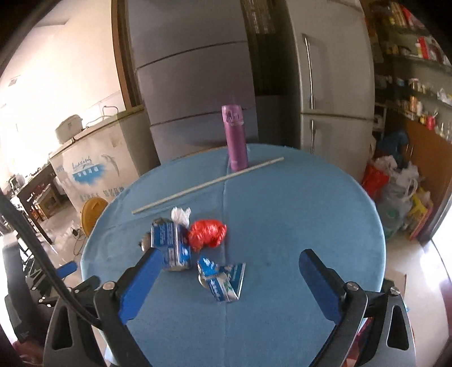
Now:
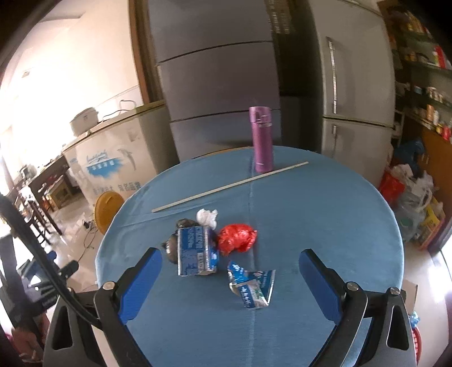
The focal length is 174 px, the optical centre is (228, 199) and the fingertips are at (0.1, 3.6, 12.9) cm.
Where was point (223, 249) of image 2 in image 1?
[194, 244]
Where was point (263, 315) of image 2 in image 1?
[234, 307]
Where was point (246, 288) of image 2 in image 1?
[214, 281]
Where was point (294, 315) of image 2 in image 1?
[265, 307]
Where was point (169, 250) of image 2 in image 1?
[144, 247]
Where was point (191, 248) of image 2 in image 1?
[162, 244]
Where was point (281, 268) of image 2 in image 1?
[252, 261]
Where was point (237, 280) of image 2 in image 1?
[205, 273]
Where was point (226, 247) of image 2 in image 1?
[196, 242]
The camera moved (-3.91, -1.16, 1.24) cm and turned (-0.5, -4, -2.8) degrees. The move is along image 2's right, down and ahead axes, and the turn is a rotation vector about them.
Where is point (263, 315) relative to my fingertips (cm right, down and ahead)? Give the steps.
Same point in image 1: (234, 307)
Lens distortion: too large to triangulate
Depth ≈ 23.4 cm
Right of the camera ≈ 5.7 cm
Down from the camera ≈ 18.9 cm
From the fingertips = (right, down, depth) - fingertips = (5.7, 18.9, 23.4) - (0.1, 3.6, 12.9) = (5.6, 15.3, 10.5) cm
Between the fingers? no
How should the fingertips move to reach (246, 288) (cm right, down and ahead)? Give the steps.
Same point in image 1: (214, 281)
Lens distortion: too large to triangulate
Depth ≈ 25.4 cm
Right of the camera ≈ 2.8 cm
Down from the camera ≈ 14.4 cm
From the fingertips = (right, down, depth) - fingertips = (2.8, 14.4, 25.4) - (0.1, 3.6, 12.9) = (2.7, 10.8, 12.5) cm
Between the fingers? no
